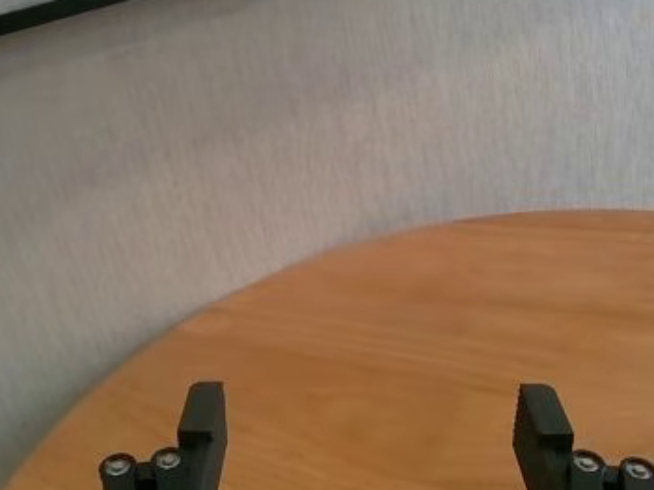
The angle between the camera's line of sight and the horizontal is 27°.
